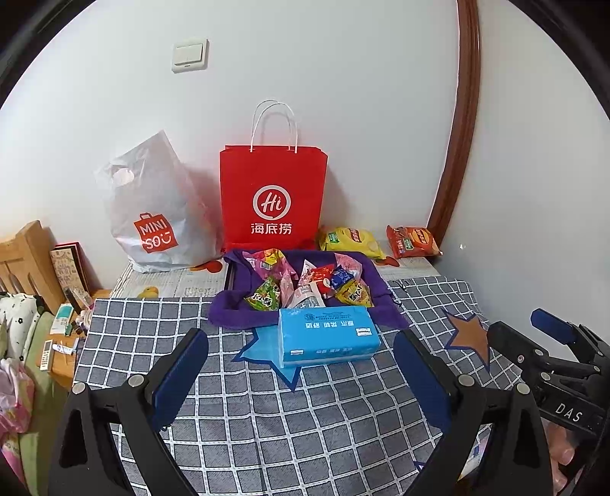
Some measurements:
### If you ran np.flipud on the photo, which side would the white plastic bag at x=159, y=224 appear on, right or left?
left

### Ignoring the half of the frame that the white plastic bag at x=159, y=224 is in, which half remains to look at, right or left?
right

